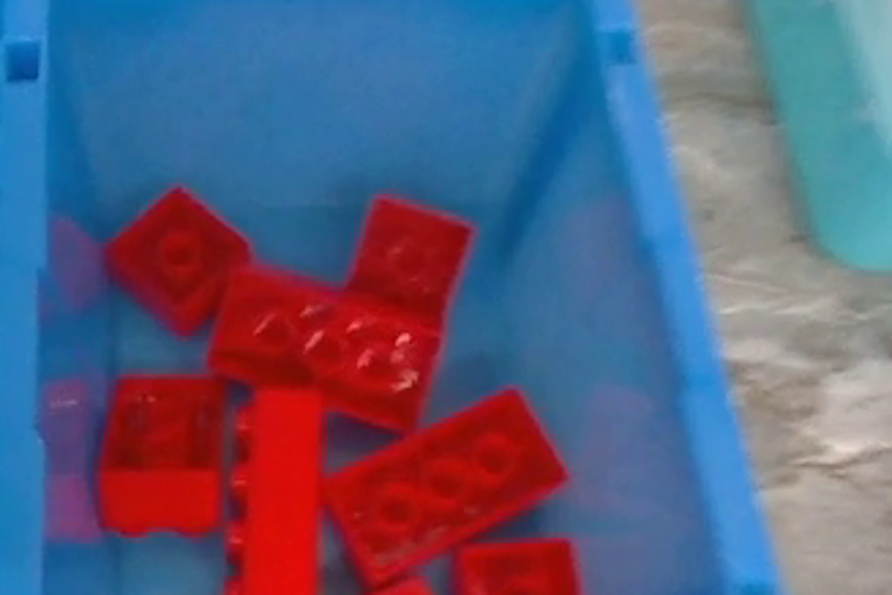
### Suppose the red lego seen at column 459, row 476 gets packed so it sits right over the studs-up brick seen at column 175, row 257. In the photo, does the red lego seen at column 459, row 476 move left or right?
Left

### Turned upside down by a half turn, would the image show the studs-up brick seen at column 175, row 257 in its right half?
Yes

